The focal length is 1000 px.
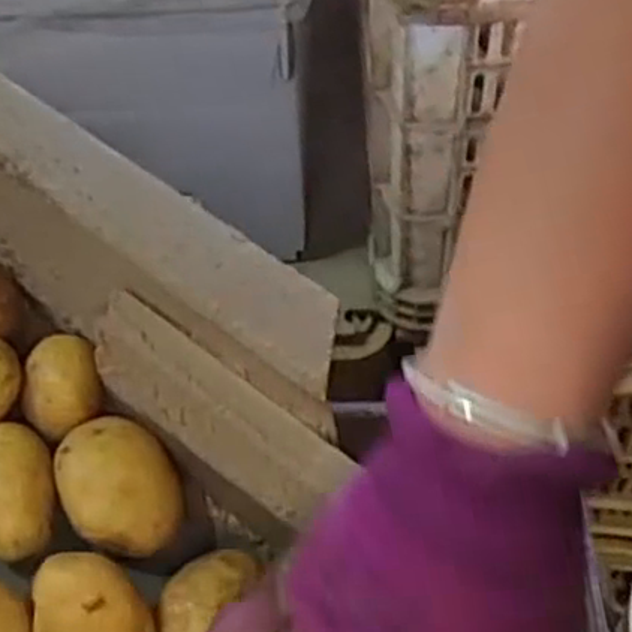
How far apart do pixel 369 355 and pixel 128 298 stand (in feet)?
1.280

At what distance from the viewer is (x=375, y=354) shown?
75.2cm

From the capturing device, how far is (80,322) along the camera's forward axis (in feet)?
1.484

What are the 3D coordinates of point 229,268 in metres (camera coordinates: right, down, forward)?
(-0.033, -0.018, 0.376)

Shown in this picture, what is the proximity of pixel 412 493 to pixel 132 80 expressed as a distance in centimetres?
44.6

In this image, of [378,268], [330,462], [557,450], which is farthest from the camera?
[378,268]

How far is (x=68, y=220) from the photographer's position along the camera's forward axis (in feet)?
1.273

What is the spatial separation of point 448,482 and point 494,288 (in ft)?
0.192

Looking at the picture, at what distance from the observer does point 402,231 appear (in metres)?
0.672

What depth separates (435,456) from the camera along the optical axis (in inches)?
11.50

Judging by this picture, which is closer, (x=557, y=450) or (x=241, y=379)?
(x=557, y=450)

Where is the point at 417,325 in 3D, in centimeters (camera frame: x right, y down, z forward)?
(7.5, 0.7, 74.1)

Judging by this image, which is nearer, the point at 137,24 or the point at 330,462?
the point at 330,462

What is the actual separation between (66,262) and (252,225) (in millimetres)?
385

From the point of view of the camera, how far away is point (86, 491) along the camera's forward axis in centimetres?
40.9

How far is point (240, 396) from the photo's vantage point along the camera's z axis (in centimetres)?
37.2

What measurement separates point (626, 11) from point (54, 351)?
0.874ft

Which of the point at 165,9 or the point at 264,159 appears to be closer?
the point at 165,9

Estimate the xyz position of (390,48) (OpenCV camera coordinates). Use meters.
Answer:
(0.044, -0.157, 0.581)

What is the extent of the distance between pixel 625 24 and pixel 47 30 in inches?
16.25

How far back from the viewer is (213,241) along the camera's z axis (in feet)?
1.251

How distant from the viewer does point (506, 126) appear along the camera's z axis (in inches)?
12.65

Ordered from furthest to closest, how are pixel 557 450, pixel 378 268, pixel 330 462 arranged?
1. pixel 378 268
2. pixel 330 462
3. pixel 557 450
